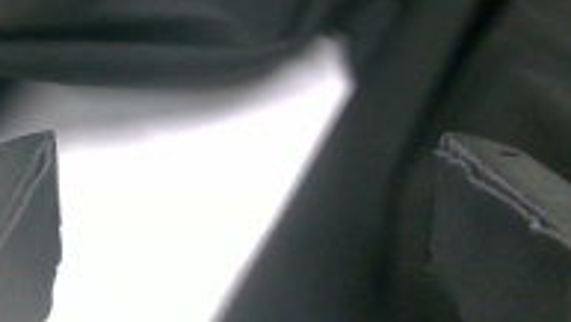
Along the viewing direction, how far away is the surface at (223,33) (centimeters)?
Answer:
15.9
Distance of the surface at (22,258) from the lens (centimeters)?
Answer:
7.5
What's the range from the camera to the surface at (39,208) (centimeters)?
Answer:
8.3
Camera-to-surface at (81,273) range (centimeters)?
Answer:
13.5
the depth at the surface at (335,51) (centimeters)?
Answer:
16.6
What's the camera's distance to the surface at (90,252) (centimeters)?
Answer:
13.7
What's the depth of the surface at (63,87) in this frame (centimeters)?
Answer:
15.5
